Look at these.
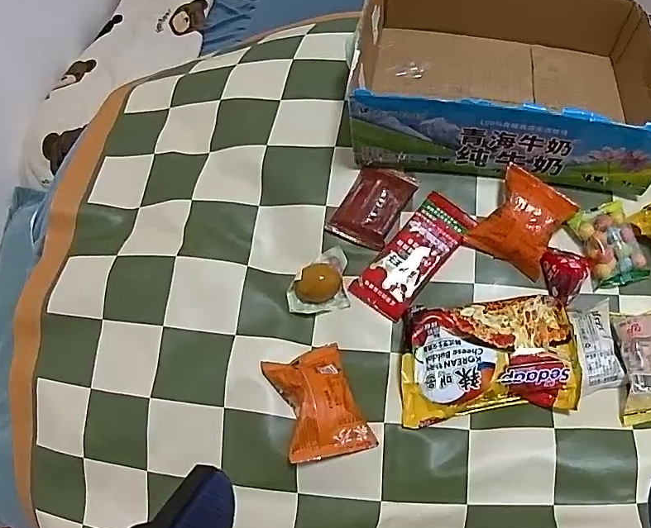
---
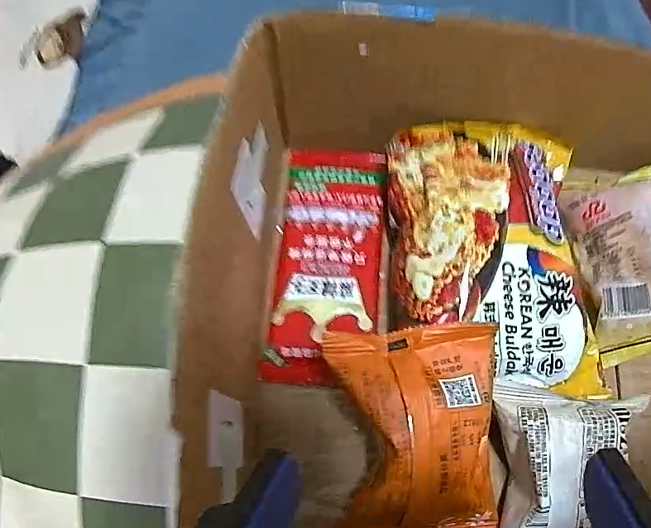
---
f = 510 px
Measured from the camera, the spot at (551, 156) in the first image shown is 19.2 in away.
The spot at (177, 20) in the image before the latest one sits 67.6 in from the camera.
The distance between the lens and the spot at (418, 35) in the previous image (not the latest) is 26.2 in.
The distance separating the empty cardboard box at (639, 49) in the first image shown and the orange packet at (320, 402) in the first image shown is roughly 22.6 in.
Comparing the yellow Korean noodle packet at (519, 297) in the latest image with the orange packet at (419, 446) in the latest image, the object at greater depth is the yellow Korean noodle packet.
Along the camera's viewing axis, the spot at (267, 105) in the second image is 13.8 in out.
